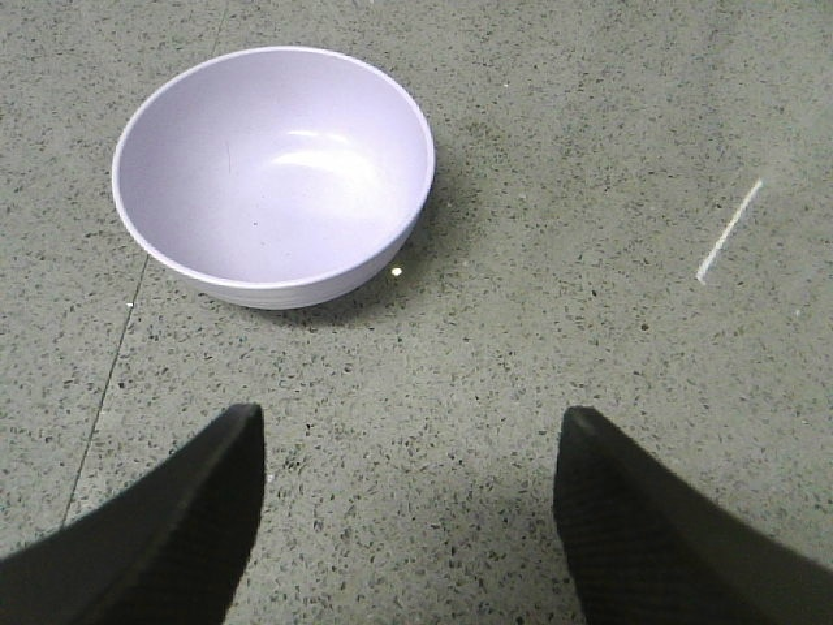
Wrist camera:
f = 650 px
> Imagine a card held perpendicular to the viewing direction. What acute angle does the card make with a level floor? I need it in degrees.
29
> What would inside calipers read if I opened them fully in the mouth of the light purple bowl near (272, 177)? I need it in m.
0.126
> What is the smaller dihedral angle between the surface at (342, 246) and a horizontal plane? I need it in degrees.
13
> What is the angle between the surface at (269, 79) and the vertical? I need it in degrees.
21
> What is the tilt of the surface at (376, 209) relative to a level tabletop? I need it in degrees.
39
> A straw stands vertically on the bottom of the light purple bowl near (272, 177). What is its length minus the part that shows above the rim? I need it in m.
0.050
